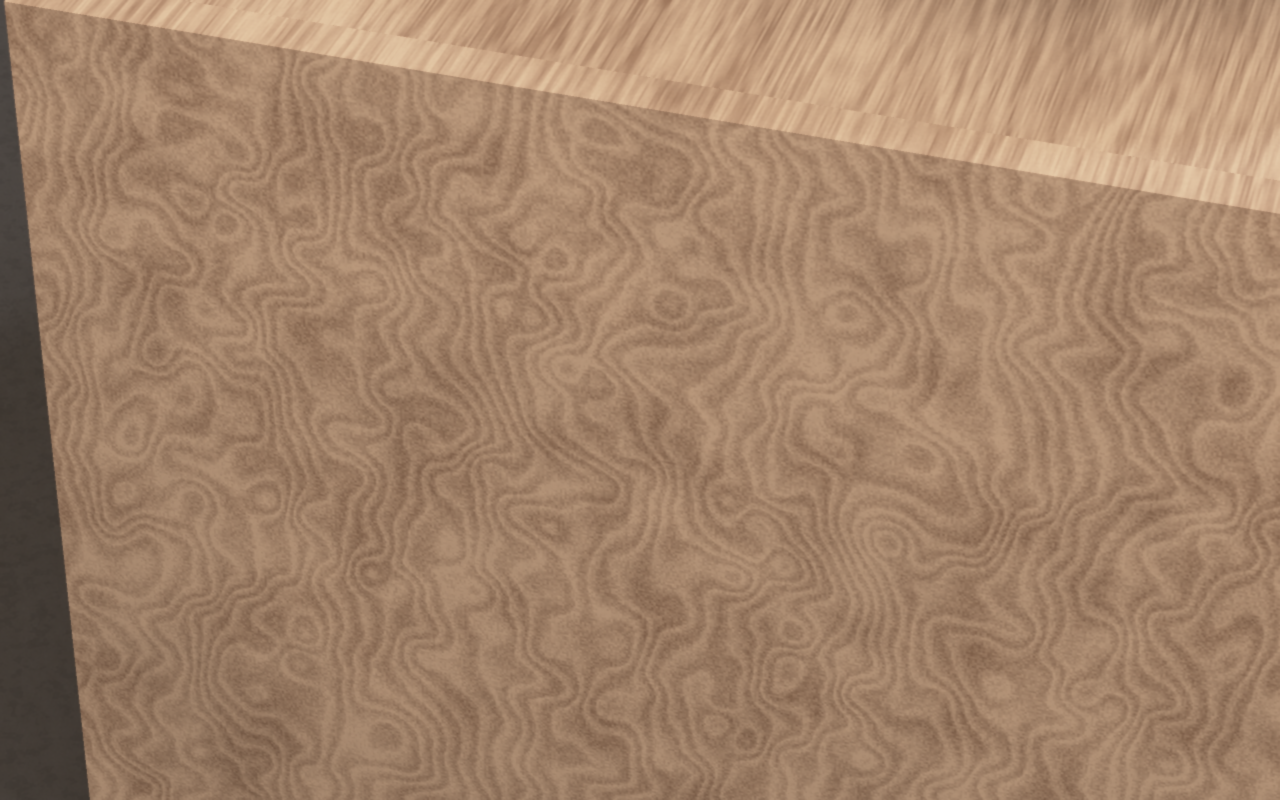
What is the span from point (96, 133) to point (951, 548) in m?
0.155

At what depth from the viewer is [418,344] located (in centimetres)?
56.4

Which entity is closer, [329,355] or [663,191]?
[663,191]

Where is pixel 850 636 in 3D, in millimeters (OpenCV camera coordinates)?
(35, 40, 573)

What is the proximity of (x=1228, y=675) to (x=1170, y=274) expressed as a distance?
0.076 m

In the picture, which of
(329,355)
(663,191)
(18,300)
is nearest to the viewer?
(663,191)

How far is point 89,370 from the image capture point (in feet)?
1.932

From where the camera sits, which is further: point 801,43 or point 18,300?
point 18,300

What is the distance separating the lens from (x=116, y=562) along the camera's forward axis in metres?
0.613

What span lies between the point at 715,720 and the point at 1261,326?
0.130m

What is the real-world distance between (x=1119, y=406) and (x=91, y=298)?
0.175 meters

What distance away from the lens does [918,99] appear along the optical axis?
1.737 feet

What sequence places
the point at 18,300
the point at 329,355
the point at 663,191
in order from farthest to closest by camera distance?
the point at 18,300 > the point at 329,355 > the point at 663,191

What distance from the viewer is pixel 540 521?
57.8cm

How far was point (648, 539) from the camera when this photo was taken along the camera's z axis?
57.4 cm

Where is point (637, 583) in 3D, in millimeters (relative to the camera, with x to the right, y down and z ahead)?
(0, 31, 580)

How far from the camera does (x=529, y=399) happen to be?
0.564 meters

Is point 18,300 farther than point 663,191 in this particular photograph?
Yes

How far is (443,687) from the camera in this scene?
60.7 cm

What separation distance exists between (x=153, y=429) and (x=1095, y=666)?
167 mm

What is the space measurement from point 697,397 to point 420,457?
0.175ft

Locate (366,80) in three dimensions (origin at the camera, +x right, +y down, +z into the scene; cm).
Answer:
(-4.3, -5.0, 53.8)

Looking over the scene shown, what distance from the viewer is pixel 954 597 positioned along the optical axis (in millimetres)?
562
